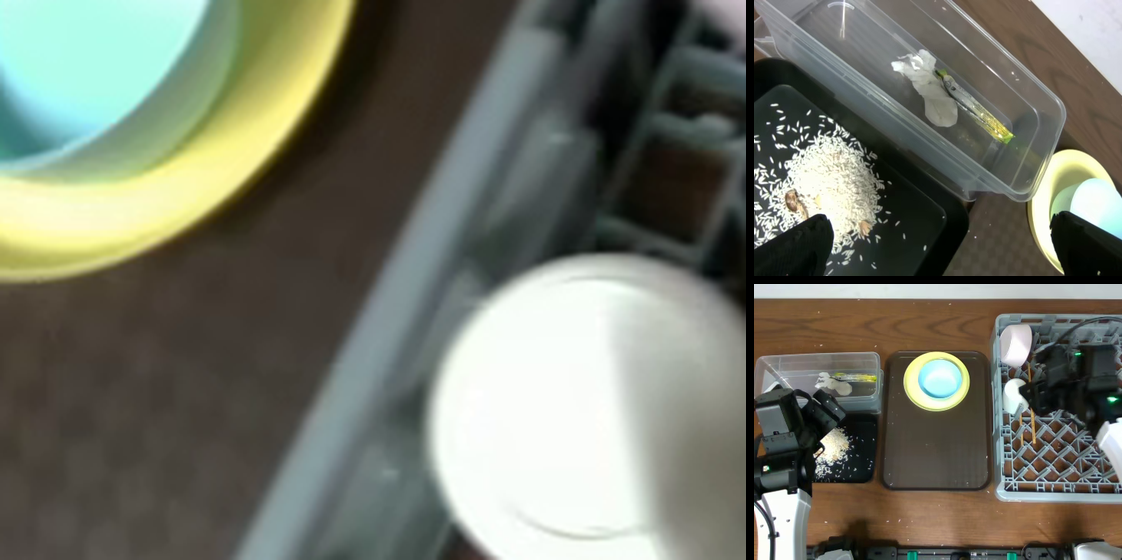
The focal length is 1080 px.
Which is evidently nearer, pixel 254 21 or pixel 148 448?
pixel 148 448

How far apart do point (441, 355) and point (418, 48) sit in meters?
0.128

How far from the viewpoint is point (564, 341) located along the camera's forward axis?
179 mm

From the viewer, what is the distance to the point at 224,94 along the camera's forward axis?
325 millimetres

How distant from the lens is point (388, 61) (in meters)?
0.317

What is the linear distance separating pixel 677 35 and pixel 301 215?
4.42 inches

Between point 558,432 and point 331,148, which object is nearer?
point 558,432

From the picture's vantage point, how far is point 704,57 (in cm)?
27.6

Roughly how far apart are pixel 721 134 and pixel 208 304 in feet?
0.480

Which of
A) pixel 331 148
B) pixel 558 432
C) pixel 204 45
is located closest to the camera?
pixel 558 432

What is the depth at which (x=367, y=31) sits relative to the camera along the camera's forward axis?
321 mm

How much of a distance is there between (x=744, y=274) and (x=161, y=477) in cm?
16.3

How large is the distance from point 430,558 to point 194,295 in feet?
0.343

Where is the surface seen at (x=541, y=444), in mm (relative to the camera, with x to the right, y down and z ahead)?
(27, 27, 175)

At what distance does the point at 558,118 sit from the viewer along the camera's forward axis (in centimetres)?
22.6

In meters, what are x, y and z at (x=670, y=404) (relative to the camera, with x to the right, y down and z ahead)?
(0.047, 0.020, 0.170)

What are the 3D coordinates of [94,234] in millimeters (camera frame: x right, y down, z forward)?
(-82, -13, 321)

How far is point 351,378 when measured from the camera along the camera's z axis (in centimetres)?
19.1

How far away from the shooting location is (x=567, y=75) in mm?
219

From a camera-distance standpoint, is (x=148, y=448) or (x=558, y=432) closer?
(x=558, y=432)

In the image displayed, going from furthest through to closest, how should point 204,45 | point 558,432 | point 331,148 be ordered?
1. point 331,148
2. point 204,45
3. point 558,432

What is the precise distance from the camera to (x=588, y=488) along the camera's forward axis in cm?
17.0

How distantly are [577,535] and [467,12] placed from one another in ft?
0.615
